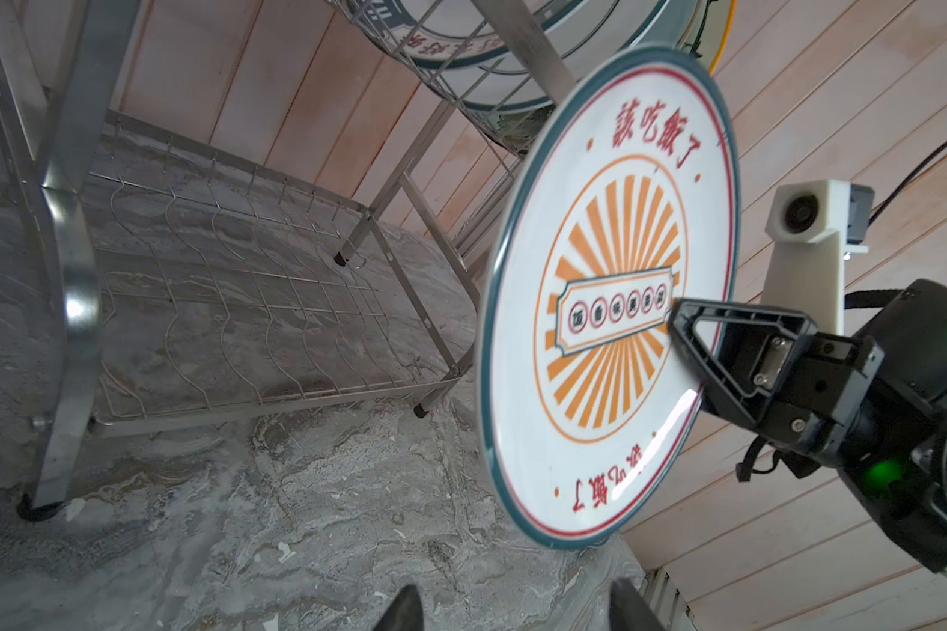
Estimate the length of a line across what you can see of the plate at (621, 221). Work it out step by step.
Actual size: about 17.4 cm
Opposite edges: (536, 539), (675, 51)
Apparent size = sqrt((675 - 536)^2 + (539 - 51)^2) = 507 px
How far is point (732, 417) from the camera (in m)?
0.220
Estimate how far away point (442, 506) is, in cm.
42.9
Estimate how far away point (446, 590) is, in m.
0.374
